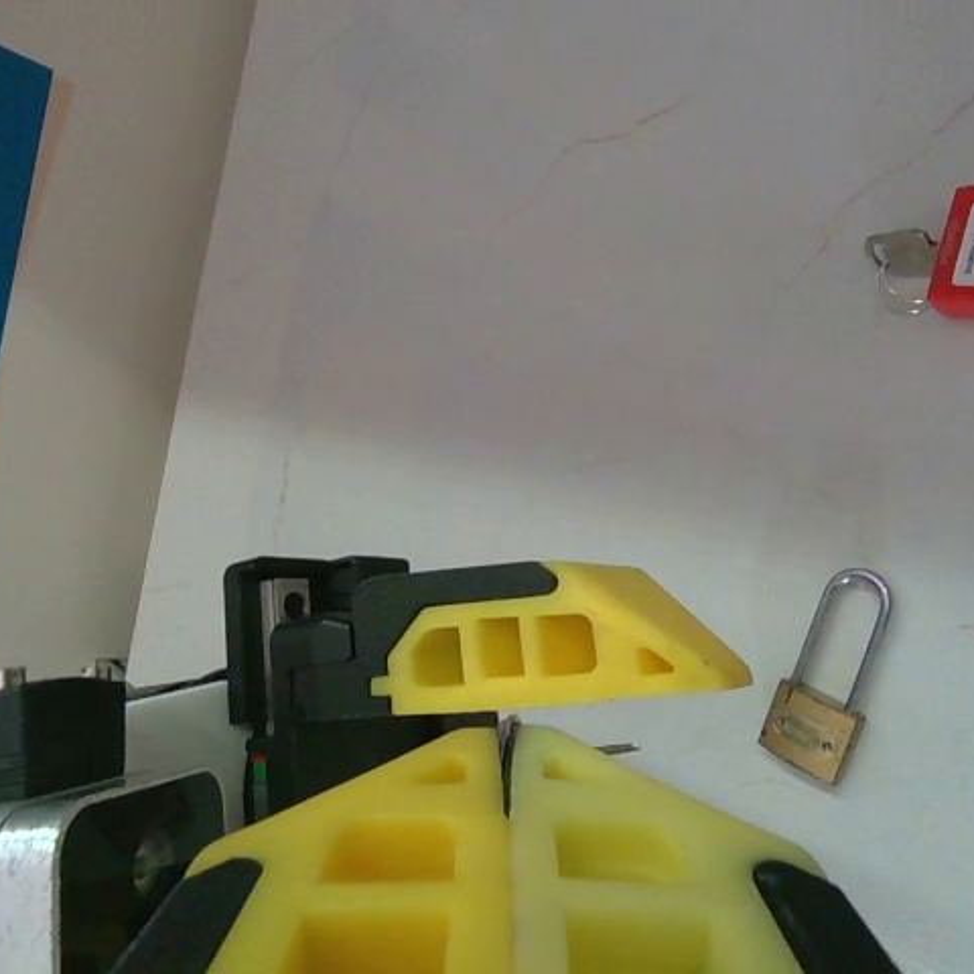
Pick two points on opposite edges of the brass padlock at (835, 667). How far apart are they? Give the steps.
Actual span ≈ 7.3 cm
Edges: (797, 765), (873, 573)
Span in pixels = √((873 − 797)² + (765 − 573)²) = 206 px
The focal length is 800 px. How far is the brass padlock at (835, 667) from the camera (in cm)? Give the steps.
Distance from the camera = focal length × actual span / span in pixels = 800 × 7.3 / 206 = 28.3 cm
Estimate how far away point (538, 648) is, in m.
0.141
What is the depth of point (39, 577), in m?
0.677
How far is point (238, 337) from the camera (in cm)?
62.6
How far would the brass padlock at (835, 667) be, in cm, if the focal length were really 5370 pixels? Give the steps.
Distance from the camera = focal length × actual span / span in pixels = 5370 × 7.3 / 206 = 190.3 cm
